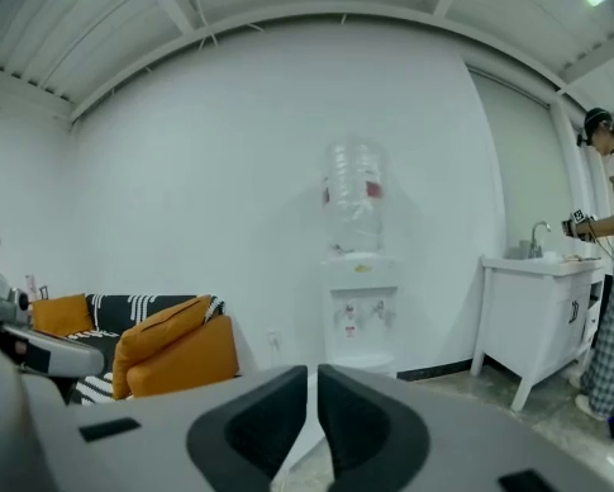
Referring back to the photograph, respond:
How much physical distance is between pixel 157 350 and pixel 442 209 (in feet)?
5.031

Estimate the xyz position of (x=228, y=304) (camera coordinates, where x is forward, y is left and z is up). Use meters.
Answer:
(1.073, 0.477, -0.348)

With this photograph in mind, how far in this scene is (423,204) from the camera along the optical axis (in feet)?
3.284

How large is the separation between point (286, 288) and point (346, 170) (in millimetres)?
669

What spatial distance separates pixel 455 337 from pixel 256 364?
51.06 inches

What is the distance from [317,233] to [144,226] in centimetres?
121.2

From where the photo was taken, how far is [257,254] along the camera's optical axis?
3.481 ft

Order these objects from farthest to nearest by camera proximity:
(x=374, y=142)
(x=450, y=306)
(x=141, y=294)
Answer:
(x=141, y=294)
(x=450, y=306)
(x=374, y=142)

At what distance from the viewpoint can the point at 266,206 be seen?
106.3 cm

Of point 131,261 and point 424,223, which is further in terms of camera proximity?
point 131,261

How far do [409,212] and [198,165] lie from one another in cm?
130.9

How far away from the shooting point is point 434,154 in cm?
99.8

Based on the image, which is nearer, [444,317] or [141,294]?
[444,317]

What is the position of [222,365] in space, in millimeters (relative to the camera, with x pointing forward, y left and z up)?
(890, 480, -655)

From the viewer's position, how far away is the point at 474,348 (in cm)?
92.7

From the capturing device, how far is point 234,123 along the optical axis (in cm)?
109.4

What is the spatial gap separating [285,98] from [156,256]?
1.332 m

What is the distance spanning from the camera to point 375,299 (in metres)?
0.647

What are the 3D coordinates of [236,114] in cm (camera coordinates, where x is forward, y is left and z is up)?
(109.5, 45.0, 85.2)

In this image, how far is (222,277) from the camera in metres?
1.079

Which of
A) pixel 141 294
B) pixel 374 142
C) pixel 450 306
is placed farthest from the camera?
pixel 141 294

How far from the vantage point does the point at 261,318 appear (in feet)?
3.448

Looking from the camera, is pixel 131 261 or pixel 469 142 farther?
pixel 131 261
